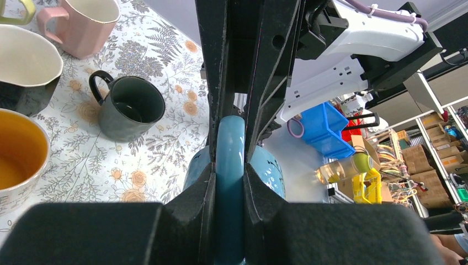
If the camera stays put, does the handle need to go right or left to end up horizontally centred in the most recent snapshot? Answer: right
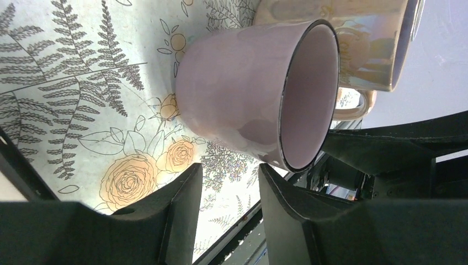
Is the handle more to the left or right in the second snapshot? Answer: right
